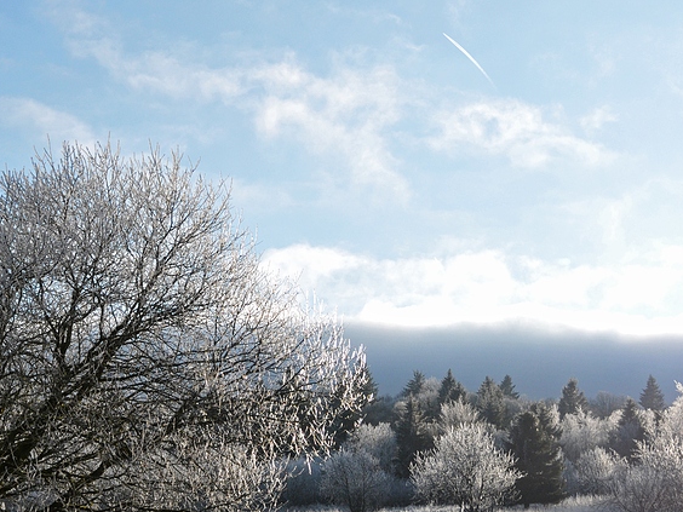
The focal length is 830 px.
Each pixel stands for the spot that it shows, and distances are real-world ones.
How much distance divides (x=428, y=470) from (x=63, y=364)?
168 feet

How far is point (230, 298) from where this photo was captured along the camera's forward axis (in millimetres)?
19006

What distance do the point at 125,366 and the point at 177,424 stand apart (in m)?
1.74

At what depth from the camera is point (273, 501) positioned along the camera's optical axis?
2033cm

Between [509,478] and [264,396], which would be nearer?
[264,396]

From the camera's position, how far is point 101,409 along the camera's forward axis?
694 inches

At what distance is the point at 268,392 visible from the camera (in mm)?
18744

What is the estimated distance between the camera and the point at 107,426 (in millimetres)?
17483

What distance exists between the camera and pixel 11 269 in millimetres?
16976

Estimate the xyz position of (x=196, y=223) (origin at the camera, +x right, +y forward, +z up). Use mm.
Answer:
(-3410, 19341, 763)

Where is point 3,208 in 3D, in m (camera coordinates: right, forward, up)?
(-7.65, 18.08, 1.06)

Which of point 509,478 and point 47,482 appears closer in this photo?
point 47,482

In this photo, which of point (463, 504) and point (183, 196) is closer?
point (183, 196)

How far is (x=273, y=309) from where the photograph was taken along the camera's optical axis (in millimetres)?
19536

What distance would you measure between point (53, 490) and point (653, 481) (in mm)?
60055

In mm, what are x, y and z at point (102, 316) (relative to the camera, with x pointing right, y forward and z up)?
(-5298, 18008, -1354)

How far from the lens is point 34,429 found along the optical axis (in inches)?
676

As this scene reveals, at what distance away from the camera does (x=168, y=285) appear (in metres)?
18.7

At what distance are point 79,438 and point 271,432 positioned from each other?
429 cm

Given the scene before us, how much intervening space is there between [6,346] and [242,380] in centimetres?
521

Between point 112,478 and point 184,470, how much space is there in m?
1.66
